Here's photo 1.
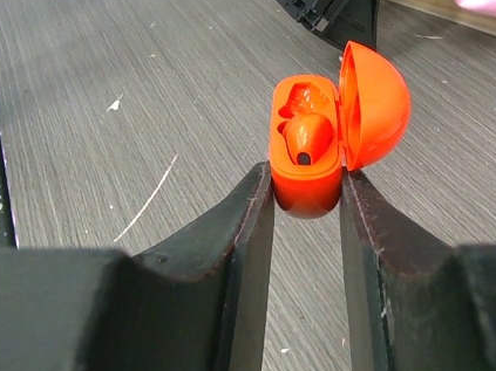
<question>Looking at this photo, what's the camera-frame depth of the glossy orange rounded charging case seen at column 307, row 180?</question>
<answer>12cm</answer>
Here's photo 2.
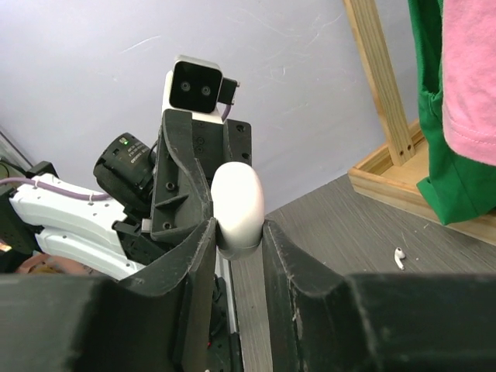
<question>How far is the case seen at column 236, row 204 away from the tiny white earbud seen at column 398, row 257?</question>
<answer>39cm</answer>
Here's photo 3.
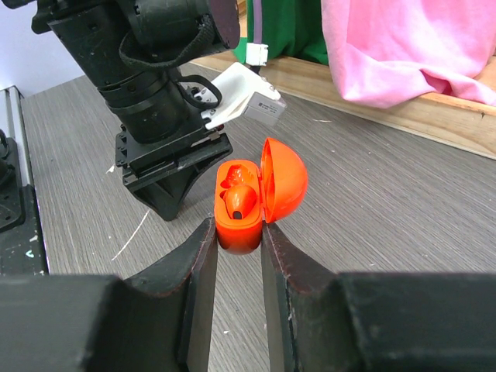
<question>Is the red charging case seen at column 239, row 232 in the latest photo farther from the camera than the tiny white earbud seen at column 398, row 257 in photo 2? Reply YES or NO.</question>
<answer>NO</answer>
